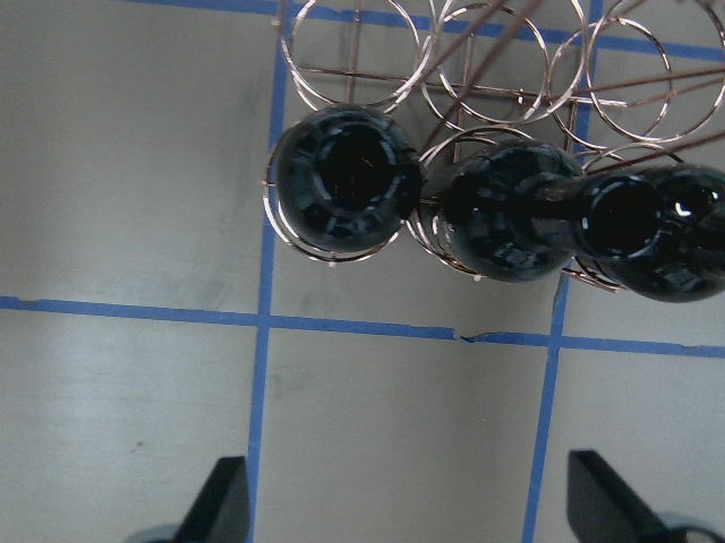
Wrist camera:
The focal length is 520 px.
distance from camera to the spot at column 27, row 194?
39.9 cm
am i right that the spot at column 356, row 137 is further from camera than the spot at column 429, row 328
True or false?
false
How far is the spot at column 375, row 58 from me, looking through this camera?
39.9 cm
